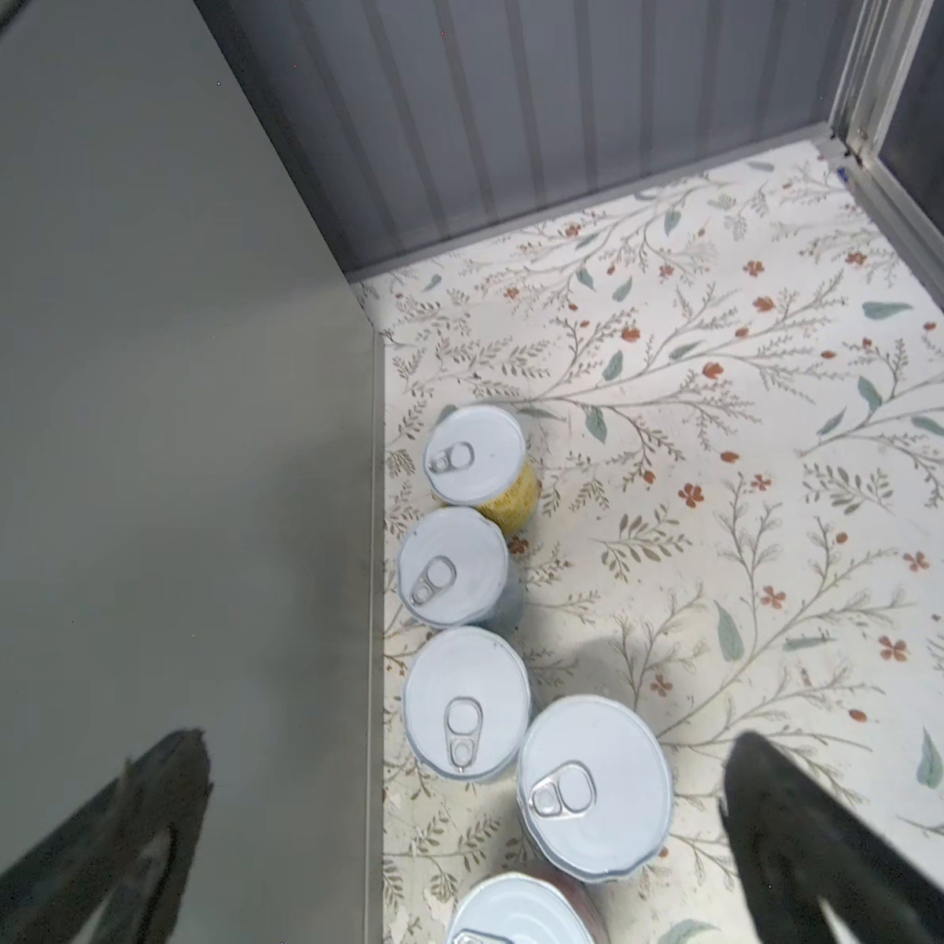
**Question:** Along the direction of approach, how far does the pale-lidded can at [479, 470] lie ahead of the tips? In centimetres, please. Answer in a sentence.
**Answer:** Counting only the direction the gripper points, the pale-lidded can at [479, 470] is ahead of the jaw tips by 26.2 cm.

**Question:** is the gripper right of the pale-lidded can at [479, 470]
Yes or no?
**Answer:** no

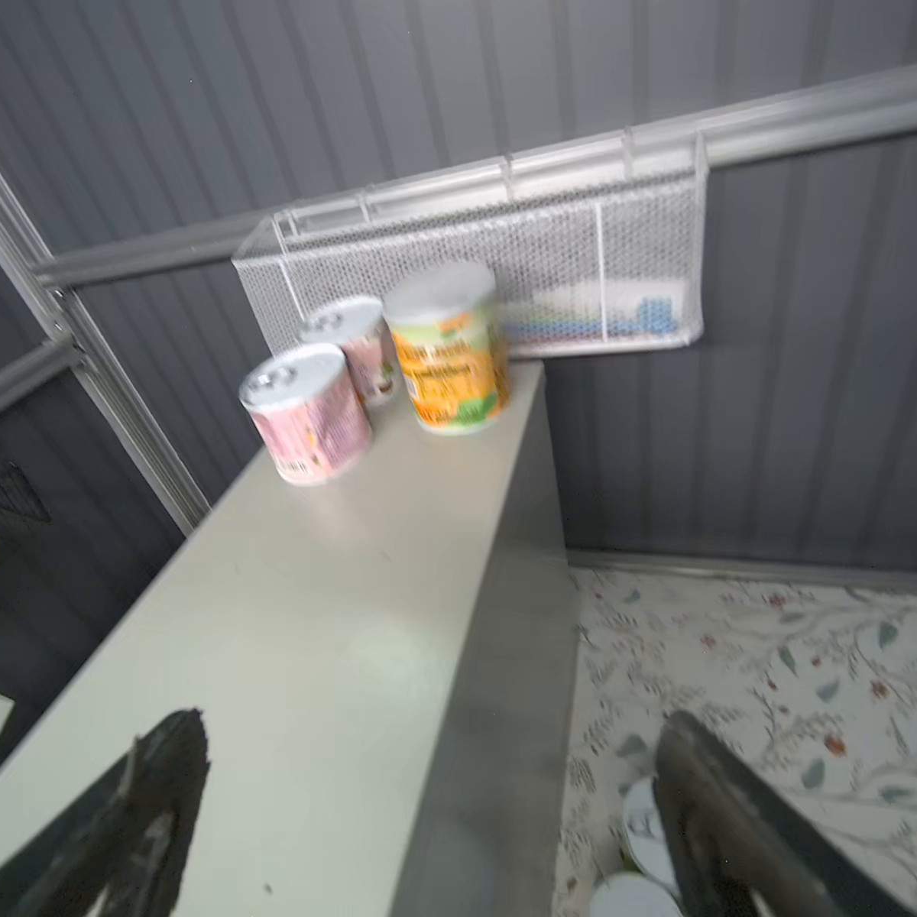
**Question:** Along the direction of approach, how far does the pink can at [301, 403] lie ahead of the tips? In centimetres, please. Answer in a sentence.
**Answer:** Counting only the direction the gripper points, the pink can at [301, 403] is ahead of the jaw tips by 24.2 cm.

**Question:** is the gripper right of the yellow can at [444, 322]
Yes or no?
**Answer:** no

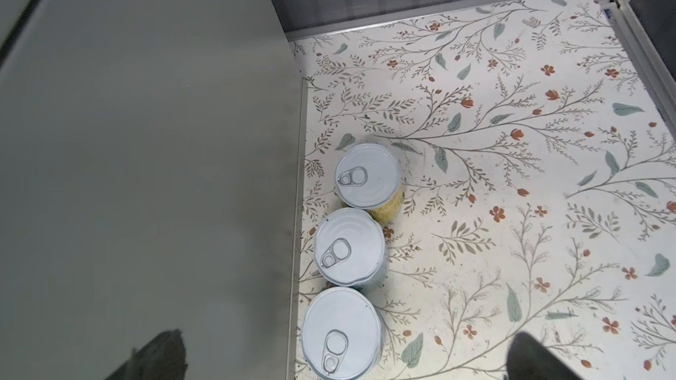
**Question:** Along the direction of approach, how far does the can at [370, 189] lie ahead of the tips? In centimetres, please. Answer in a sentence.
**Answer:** Counting only the direction the gripper points, the can at [370, 189] is ahead of the jaw tips by 24.7 cm.

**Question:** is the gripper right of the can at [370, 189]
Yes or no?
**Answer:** no

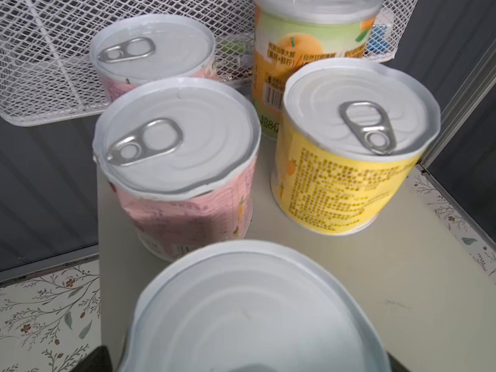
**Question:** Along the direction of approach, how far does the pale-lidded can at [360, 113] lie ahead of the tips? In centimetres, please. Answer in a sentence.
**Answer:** Counting only the direction the gripper points, the pale-lidded can at [360, 113] is ahead of the jaw tips by 7.1 cm.

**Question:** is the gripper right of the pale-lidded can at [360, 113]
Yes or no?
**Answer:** no

